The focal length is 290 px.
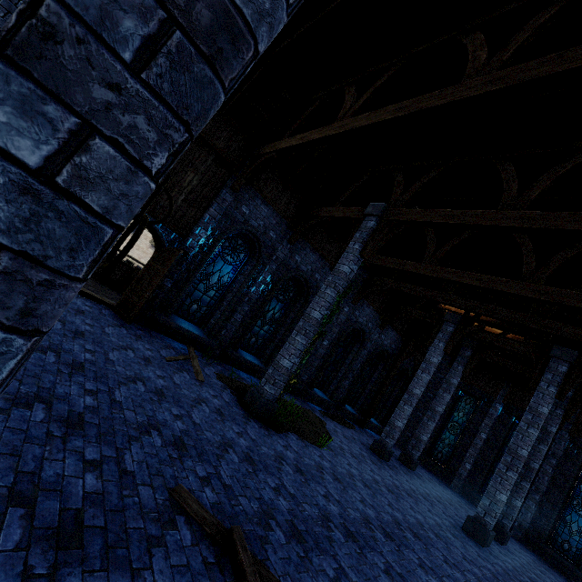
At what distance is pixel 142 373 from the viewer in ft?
19.7

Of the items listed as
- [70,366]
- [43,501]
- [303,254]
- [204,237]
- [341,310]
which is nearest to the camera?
[43,501]

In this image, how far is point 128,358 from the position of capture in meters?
6.27

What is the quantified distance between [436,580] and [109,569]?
6041mm

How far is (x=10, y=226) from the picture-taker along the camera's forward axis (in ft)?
2.49

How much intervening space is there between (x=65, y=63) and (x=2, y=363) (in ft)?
2.71

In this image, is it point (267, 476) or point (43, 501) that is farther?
point (267, 476)

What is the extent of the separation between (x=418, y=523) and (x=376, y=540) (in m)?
3.33

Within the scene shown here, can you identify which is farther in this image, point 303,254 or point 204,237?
point 303,254

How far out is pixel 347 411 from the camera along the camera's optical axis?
16031 mm

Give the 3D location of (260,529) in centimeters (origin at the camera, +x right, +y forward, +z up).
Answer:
(-39, 377, -309)

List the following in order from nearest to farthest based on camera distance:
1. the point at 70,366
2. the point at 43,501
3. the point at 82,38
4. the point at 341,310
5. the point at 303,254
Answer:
the point at 82,38
the point at 43,501
the point at 70,366
the point at 303,254
the point at 341,310

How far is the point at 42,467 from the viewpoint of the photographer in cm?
274

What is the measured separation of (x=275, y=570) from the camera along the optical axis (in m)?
3.29

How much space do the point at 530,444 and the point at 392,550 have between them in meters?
7.71

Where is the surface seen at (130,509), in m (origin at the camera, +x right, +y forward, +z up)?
(-1.60, 2.89, -2.18)

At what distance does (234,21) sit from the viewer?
0.94 metres

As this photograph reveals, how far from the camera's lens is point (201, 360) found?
382 inches

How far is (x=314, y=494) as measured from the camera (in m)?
5.62

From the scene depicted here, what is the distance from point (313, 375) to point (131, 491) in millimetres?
11733

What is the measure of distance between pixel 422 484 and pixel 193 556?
13386mm

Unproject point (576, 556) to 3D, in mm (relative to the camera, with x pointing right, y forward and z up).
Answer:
(12812, 13078, -11954)
